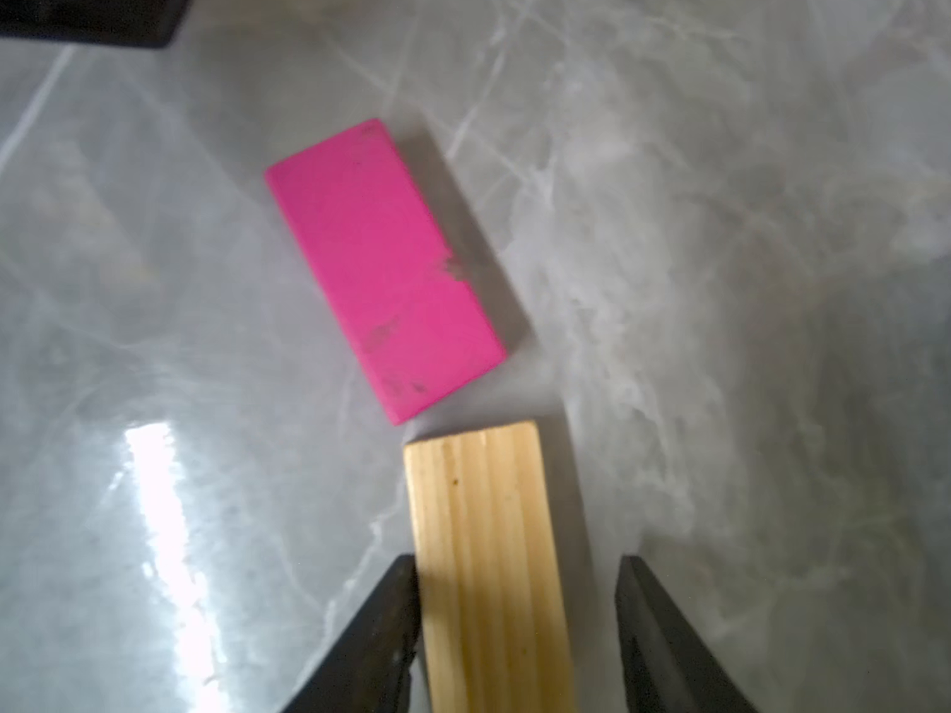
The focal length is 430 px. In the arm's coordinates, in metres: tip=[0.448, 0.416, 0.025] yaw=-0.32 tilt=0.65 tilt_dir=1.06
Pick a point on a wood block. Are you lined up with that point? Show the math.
Wood block: at (496, 640)
Spot straight below the gripper: (522, 580)
Gap right in the picture ~ -0.007 m
Gap up in the picture ~ -0.008 m
Picture right, in the arm's axes = (cos(yaw), sin(yaw)) = (cos(-0.32), sin(-0.32)) = (0.949, -0.315)
Picture up, in the arm's axes = (-sin(yaw), cos(yaw)) = (0.315, 0.949)
Move = gap right * picture right + gap up * picture up = -0.007 * (0.949, -0.315) + (-0.008) * (0.315, 0.949) = (-0.009, -0.005) m
New position = tip + move = (0.448, 0.416) + (-0.009, -0.005) = (0.439, 0.411) m
Distance to move = sqrt((-0.009)**2 + (-0.005)**2) = 0.010 m
Lined up (within 0.02 m)? 0.010 < 0.02, so yes
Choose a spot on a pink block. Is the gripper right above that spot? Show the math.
Pink block: at (404, 303)
Spot straight below the gripper: (522, 580)
Gap right in the picture ~ -0.028 m
Gap up in the picture ~ 0.056 m
Picture right, in the arm's axes = (cos(yaw), sin(yaw)) = (cos(-0.32), sin(-0.32)) = (0.949, -0.315)
Picture up, in the arm's axes = (-sin(yaw), cos(yaw)) = (0.315, 0.949)
Move = gap right * picture right + gap up * picture up = -0.028 * (0.949, -0.315) + 0.056 * (0.315, 0.949) = (-0.009, 0.062) m
New position = tip + move = (0.448, 0.416) + (-0.009, 0.062) = (0.439, 0.478) m
Distance to move = sqrt((-0.009)**2 + 0.062**2) = 0.063 m
Lined up (within 0.02 m)? 0.063 >= 0.02, so no
